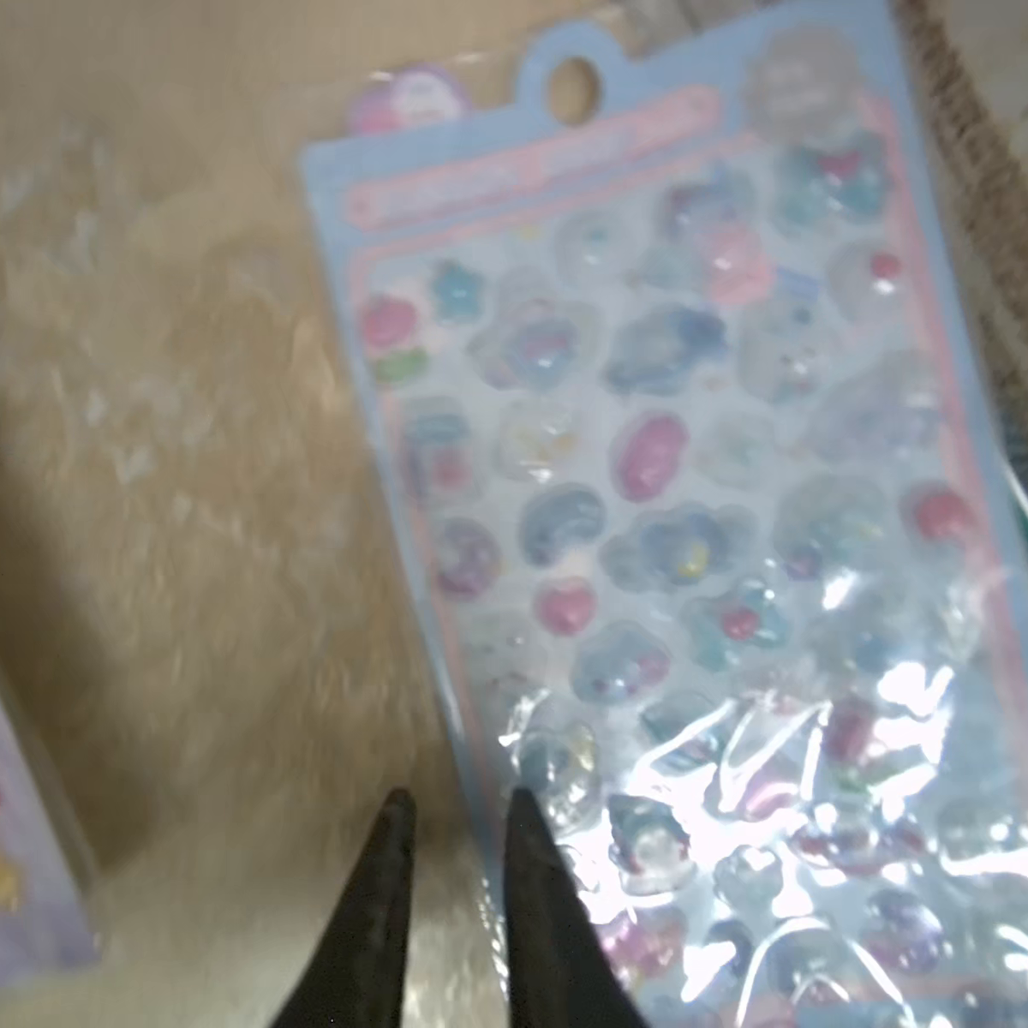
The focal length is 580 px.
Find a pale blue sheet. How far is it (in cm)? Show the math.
Location: (675, 445)
Edge pixels: (421, 628), (1005, 483)
Span in the image = sqrt((1005 - 421)^2 + (628 - 483)^2) = 602 px
Physical span: about 10.1 cm
Distance = focal length * physical span / span in the image = 580 * 10.1 / 602 = 9.7 cm
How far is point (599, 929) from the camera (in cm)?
9.4
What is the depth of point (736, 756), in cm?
9.6
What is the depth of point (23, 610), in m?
0.085
